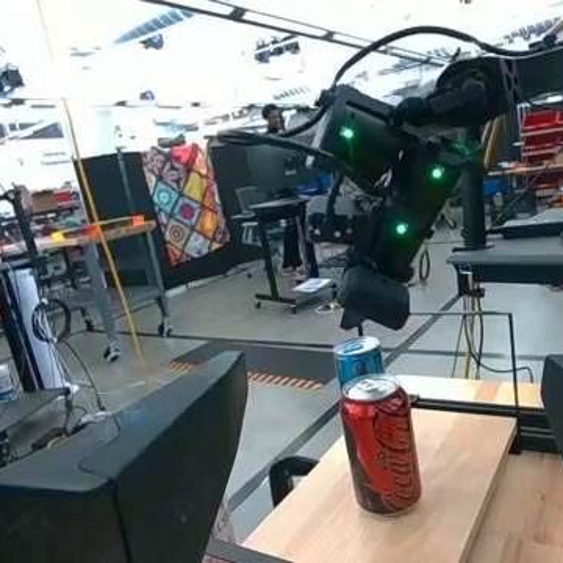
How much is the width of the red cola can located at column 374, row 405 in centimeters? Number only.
6.2
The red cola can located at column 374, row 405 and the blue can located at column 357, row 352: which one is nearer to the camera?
red cola can
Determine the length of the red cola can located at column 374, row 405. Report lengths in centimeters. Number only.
12.9
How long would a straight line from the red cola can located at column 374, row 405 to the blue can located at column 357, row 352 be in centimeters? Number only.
9.5
